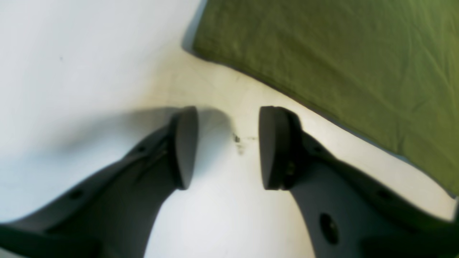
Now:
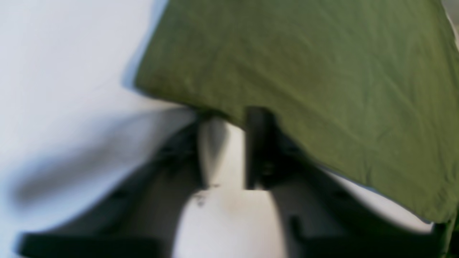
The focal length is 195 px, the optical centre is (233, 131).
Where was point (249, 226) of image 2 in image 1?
hidden
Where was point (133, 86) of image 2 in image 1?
[191, 48]
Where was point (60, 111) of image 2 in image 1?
[138, 64]
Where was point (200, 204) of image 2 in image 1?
[240, 153]
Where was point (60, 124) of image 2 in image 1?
[138, 75]
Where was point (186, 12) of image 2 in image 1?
out of view
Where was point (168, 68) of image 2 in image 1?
[219, 32]
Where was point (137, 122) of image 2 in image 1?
[194, 78]
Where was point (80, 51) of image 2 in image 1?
[152, 15]
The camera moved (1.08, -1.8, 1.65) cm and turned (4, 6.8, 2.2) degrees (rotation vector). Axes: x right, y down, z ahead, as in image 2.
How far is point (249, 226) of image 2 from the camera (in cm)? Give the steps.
Same point in image 1: hidden, so can't triangulate
Depth ≈ 12.3 cm
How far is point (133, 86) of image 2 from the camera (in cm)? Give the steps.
Same point in image 1: (191, 48)
Lens distortion: small
Corrected for the turn = (191, 48) rotated by (-4, -6.8, -2.2) degrees = (165, 63)
Shift in x = 165 - 133 = 32 px
Pixels from centre = 165 - 233 = -68 px
Depth = (focal length * move right - pixels from centre * move ahead) / shift = (195 * 1.08 - (-68) * 1.65) / 32 = (210.6 - (-112.2)) / 32 = 322.8 / 32 = 10.1 cm
